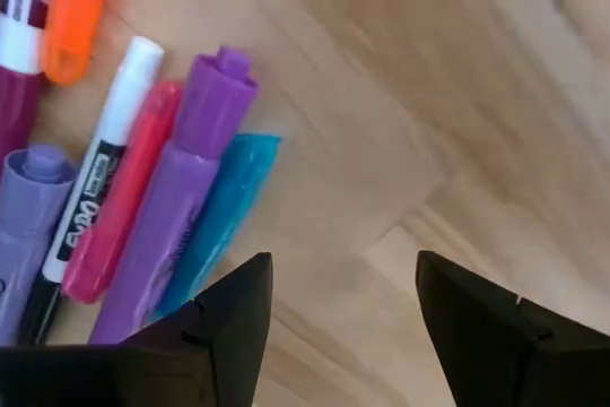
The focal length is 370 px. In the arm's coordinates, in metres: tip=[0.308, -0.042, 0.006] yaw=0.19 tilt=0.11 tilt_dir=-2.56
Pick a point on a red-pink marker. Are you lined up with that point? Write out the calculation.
Red-pink marker: pixel (15, 80)
Where the gripper would land: (349, 236)
Gap right in the image ≈ -0.095 m
Gap up in the image ≈ 0.052 m
Image right, in the arm's axes = (cos(yaw), sin(yaw)) = (cos(0.19), sin(0.19)) = (0.982, 0.189)
Image up, in the arm's axes = (-sin(yaw), cos(yaw)) = (-0.189, 0.982)
Move = gap right × image right + gap up × image up = -0.095 × (0.982, 0.189) + 0.052 × (-0.189, 0.982) = (-0.103, 0.033) m
Target = tip + move = (0.308, -0.042) + (-0.103, 0.033) = (0.205, -0.009) m
Length of the move = √((-0.103)² + 0.033²) = 0.108 m
Lined up (within 0.02 m)? 0.108 ≥ 0.02, so no
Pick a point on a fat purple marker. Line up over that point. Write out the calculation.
Fat purple marker: pixel (220, 89)
Where the gripper would land: (349, 236)
Gap right in the image ≈ -0.035 m
Gap up in the image ≈ 0.051 m
Image right, in the arm's axes = (cos(yaw), sin(yaw)) = (cos(0.19), sin(0.19)) = (0.982, 0.189)
Image up, in the arm's axes = (-sin(yaw), cos(yaw)) = (-0.189, 0.982)
Move = gap right × image right + gap up × image up = -0.035 × (0.982, 0.189) + 0.051 × (-0.189, 0.982) = (-0.044, 0.043) m
Target = tip + move = (0.308, -0.042) + (-0.044, 0.043) = (0.264, 0.001) m
Length of the move = √((-0.044)² + 0.043²) = 0.062 m
Lined up to begin with (within 0.02 m)? 0.062 ≥ 0.02, so no
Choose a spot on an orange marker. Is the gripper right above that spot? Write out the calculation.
Orange marker: pixel (72, 22)
Where the gripper would land: (349, 236)
Gap right in the image ≈ -0.076 m
Gap up in the image ≈ 0.067 m
Image right, in the arm's axes = (cos(yaw), sin(yaw)) = (cos(0.19), sin(0.19)) = (0.982, 0.189)
Image up, in the arm's axes = (-sin(yaw), cos(yaw)) = (-0.189, 0.982)
Move = gap right × image right + gap up × image up = -0.076 × (0.982, 0.189) + 0.067 × (-0.189, 0.982) = (-0.087, 0.051) m
Target = tip + move = (0.308, -0.042) + (-0.087, 0.051) = (0.221, 0.009) m
Length of the move = √((-0.087)² + 0.051²) = 0.101 m
Lined up (within 0.02 m)? 0.101 ≥ 0.02, so no
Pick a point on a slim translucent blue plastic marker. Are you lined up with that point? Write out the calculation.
Slim translucent blue plastic marker: pixel (247, 158)
Where the gripper would land: (349, 236)
Gap right in the image ≈ -0.031 m
Gap up in the image ≈ 0.030 m
Image right, in the arm's axes = (cos(yaw), sin(yaw)) = (cos(0.19), sin(0.19)) = (0.982, 0.189)
Image up, in the arm's axes = (-sin(yaw), cos(yaw)) = (-0.189, 0.982)
Move = gap right × image right + gap up × image up = -0.031 × (0.982, 0.189) + 0.030 × (-0.189, 0.982) = (-0.036, 0.024) m
Target = tip + move = (0.308, -0.042) + (-0.036, 0.024) = (0.272, -0.018) m
Length of the move = √((-0.036)² + 0.024²) = 0.043 m
Lined up (within 0.02 m)? 0.043 ≥ 0.02, so no
